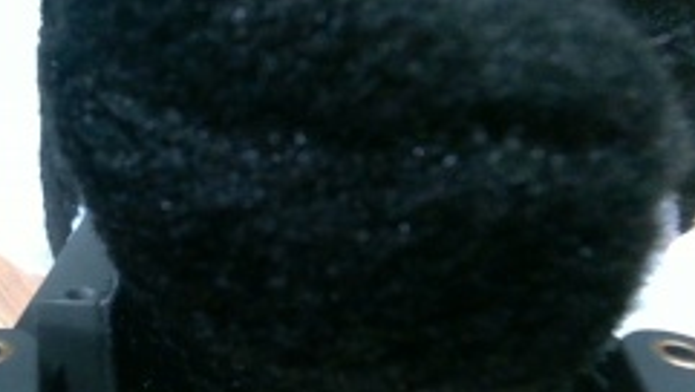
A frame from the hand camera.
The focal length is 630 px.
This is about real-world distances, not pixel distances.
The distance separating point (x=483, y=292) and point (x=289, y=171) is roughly 1.7 centimeters.
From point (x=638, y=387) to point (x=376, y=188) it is 4.3 centimeters.
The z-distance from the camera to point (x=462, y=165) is 4.4 centimeters.
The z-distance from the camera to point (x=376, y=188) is 4.4 centimeters.
